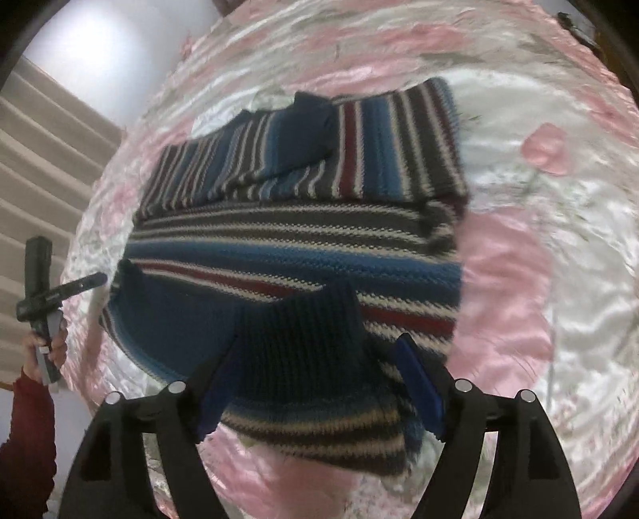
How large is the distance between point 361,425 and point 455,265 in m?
0.127

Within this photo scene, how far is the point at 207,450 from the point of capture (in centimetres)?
19.0

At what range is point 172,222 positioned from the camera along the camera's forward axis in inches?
12.93

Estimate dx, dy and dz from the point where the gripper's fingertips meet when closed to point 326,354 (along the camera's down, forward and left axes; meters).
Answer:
(0.023, 0.040, -0.004)

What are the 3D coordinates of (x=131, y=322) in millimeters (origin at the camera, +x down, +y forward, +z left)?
(75, 279, 276)

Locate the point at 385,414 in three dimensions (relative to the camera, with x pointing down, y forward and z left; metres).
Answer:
(0.091, 0.133, -0.042)

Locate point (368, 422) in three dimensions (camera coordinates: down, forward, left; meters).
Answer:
(0.097, 0.135, -0.032)

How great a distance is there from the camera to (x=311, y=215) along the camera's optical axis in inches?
9.29

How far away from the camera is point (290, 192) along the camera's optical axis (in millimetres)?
255

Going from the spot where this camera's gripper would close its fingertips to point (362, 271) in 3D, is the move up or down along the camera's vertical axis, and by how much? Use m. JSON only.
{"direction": "up", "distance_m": 0.037}

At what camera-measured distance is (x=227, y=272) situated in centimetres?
25.1

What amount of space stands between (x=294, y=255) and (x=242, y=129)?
0.822 ft

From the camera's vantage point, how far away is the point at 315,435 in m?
0.145

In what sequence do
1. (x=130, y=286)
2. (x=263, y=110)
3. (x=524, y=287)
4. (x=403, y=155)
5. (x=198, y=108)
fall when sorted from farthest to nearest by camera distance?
(x=198, y=108), (x=263, y=110), (x=130, y=286), (x=403, y=155), (x=524, y=287)

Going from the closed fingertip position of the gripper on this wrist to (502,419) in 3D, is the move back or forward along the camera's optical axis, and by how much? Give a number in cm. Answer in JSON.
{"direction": "back", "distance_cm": 7.6}

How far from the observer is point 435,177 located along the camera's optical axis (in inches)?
6.85

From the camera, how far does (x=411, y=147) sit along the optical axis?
0.651 ft

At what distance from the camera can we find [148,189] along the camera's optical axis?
38.4 centimetres

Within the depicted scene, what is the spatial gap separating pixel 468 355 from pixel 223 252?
0.845 feet

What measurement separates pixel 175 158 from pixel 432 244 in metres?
0.475

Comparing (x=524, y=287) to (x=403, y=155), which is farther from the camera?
(x=403, y=155)

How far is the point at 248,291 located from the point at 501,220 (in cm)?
23.5

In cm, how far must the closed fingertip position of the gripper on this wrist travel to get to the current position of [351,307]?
5.4

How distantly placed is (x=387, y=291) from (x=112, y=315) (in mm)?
435

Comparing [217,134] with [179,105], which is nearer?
[217,134]

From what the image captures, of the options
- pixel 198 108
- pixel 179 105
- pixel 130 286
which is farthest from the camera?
pixel 179 105

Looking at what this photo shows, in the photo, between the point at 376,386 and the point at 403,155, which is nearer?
the point at 376,386
